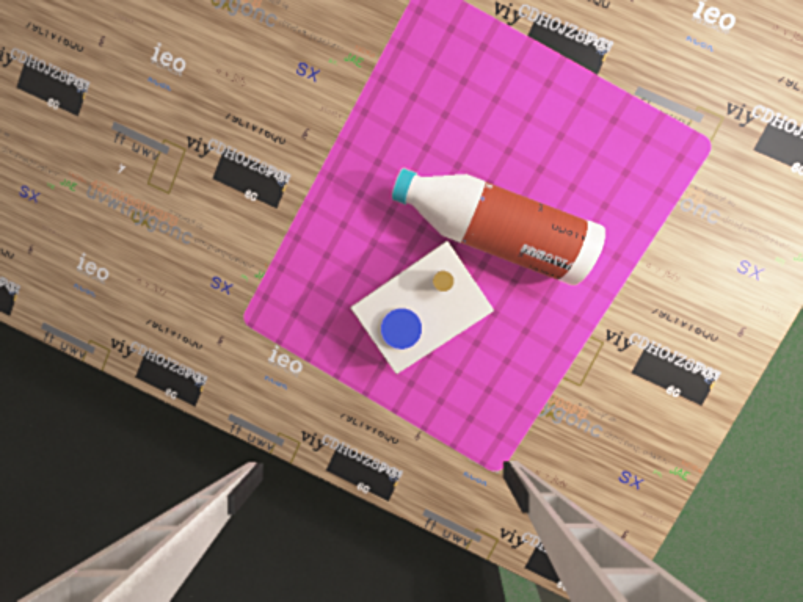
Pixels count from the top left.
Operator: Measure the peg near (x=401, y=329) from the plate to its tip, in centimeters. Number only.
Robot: 0.6
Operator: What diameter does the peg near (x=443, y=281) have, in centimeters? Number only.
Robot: 1.8
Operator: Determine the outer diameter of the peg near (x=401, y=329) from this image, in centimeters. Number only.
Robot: 3.7
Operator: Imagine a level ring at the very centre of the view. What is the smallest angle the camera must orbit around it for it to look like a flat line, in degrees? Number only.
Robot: 83
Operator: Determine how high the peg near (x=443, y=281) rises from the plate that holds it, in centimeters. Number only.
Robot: 2.0
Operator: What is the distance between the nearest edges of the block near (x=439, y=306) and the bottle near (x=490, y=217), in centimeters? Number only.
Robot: 0.5
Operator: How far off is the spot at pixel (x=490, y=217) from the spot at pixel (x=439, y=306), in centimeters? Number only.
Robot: 8.9
